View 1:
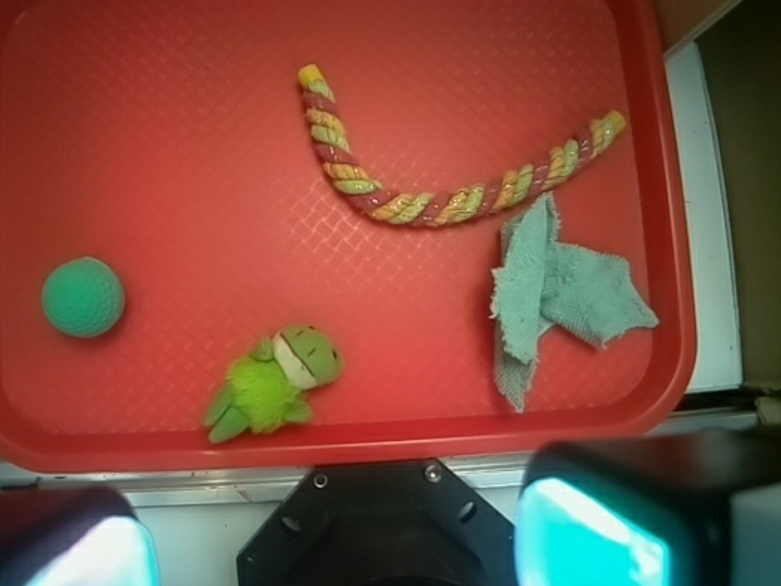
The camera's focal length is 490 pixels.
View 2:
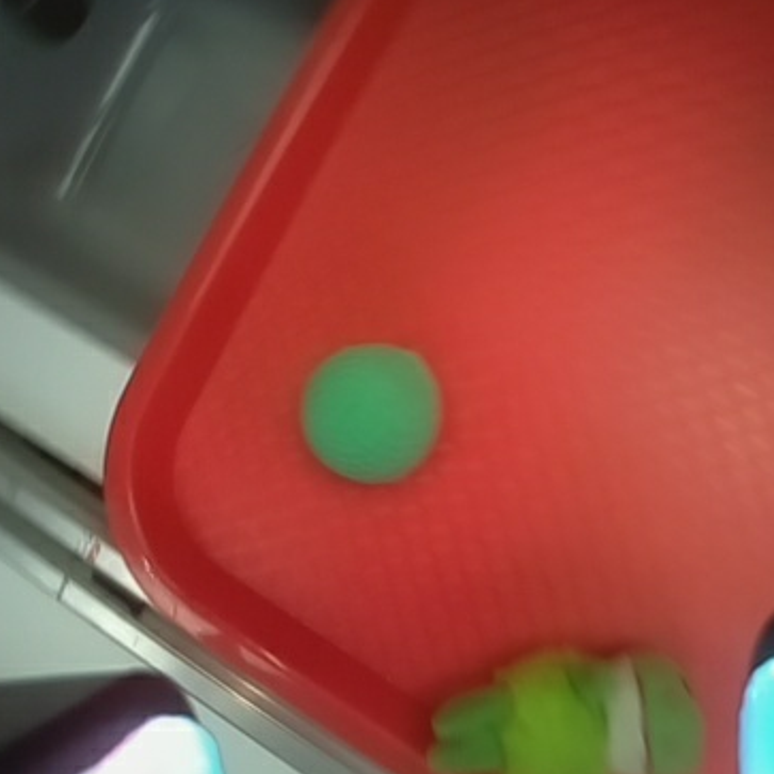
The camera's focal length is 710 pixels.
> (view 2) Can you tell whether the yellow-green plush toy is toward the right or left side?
right
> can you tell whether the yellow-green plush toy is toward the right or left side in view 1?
left
